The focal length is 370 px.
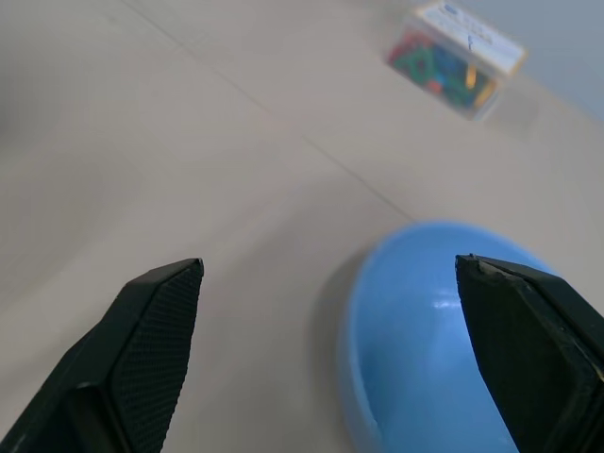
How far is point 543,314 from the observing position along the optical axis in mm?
66

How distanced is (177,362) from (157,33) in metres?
0.31

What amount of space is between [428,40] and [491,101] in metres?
0.09

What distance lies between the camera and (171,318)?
0.08m

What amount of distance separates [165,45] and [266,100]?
93 mm

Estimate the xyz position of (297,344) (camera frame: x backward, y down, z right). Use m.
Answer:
(-0.176, 0.056, 0.000)

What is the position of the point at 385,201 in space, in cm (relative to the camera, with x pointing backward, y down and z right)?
(-27.2, -1.8, 6.5)

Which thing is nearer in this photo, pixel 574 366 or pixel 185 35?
pixel 574 366

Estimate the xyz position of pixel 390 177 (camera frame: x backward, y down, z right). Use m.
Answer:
(-0.291, -0.038, 0.073)

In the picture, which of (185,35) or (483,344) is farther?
(185,35)

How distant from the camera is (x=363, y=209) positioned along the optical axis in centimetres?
25.9

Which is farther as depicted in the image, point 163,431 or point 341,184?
point 341,184

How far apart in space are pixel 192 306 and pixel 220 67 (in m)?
0.26

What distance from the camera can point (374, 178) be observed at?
284 millimetres

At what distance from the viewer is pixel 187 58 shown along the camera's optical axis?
29.7cm

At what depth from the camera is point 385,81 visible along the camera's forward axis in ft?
1.27

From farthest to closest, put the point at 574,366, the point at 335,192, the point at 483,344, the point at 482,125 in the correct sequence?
the point at 482,125 → the point at 335,192 → the point at 483,344 → the point at 574,366

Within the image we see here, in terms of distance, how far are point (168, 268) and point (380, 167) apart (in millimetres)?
236

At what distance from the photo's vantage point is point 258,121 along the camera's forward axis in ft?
0.92

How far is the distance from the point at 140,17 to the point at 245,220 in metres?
0.22

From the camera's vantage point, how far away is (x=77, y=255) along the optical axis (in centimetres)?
17.3

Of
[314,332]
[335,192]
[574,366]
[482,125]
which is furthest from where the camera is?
[482,125]

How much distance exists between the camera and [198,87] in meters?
0.28
